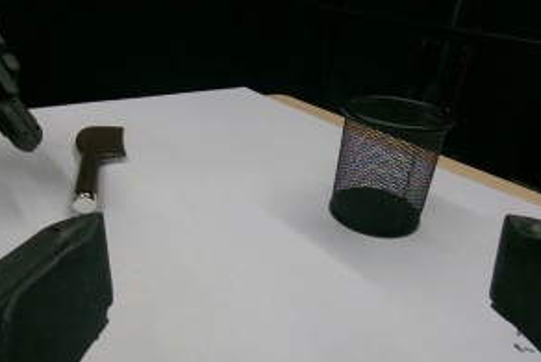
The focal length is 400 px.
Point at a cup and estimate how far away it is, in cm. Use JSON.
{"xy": [395, 127], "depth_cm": 29.8}
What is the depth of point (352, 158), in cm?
33.5
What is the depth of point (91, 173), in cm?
37.8
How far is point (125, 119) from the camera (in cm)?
56.2
